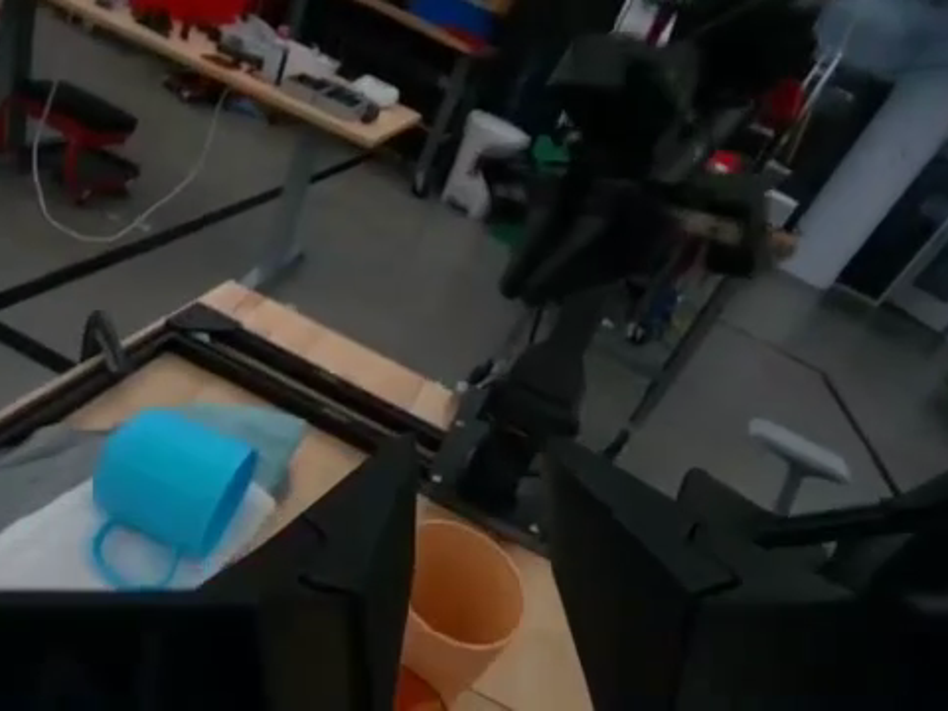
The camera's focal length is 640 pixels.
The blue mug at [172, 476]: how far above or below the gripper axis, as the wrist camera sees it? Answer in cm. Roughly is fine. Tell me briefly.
Go 17 centimetres down.

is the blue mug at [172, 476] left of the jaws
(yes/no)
Yes.

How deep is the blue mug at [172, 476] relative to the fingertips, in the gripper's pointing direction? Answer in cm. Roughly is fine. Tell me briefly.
The blue mug at [172, 476]: 28 centimetres.

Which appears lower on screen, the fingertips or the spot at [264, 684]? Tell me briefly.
In the picture, the spot at [264, 684] appears lower than the fingertips.

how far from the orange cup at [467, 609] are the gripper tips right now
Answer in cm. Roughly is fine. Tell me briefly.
I estimate 30 centimetres.

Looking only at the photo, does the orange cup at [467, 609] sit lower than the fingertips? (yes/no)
Yes.

